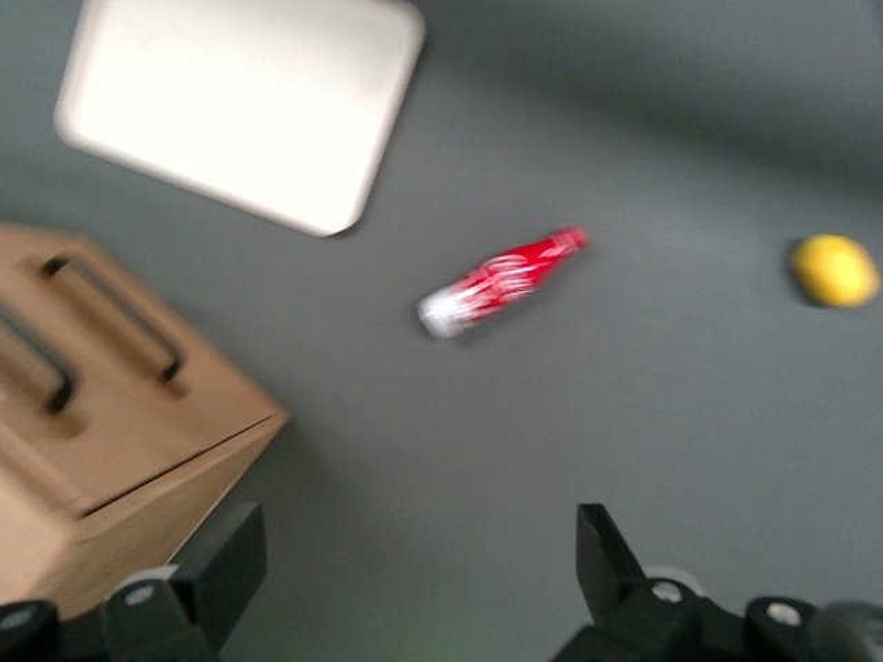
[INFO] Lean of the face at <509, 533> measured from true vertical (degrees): 90
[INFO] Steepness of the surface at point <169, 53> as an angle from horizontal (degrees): 0
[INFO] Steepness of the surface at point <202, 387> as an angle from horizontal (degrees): 89
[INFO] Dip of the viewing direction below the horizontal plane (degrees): 83
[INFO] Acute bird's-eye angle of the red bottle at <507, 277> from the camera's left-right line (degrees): 31
